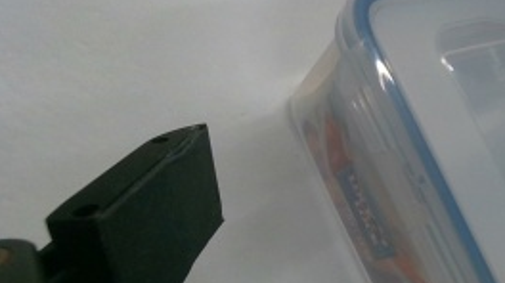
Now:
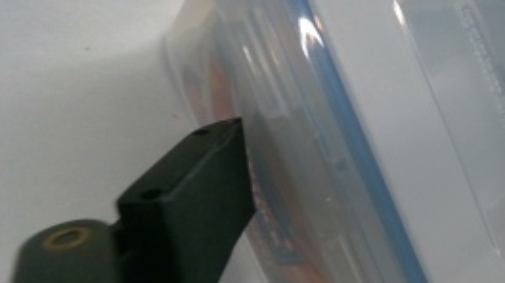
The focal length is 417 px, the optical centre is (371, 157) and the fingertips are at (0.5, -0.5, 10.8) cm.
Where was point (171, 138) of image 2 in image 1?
[292, 175]
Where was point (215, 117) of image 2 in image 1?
[328, 156]
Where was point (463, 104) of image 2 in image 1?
out of view
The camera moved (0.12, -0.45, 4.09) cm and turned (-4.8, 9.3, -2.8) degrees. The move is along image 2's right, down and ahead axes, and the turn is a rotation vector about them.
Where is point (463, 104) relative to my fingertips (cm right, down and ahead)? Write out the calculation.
Same point in image 1: out of view, so can't triangulate
Depth ≈ 9.3 cm
Right of the camera = (x - centre x) × depth / focal length = (463 - 371) × 9.3 / 417 = 2.1 cm
Down from the camera = (y - centre y) × depth / focal length = (104 - 157) × 9.3 / 417 = -1.2 cm
From the fingertips = (right, down, depth) - fingertips = (2.1, -1.2, 9.3) - (0.5, -0.5, 10.8) = (1.6, -0.7, -1.5) cm
Is that point where the fingertips would close? maybe
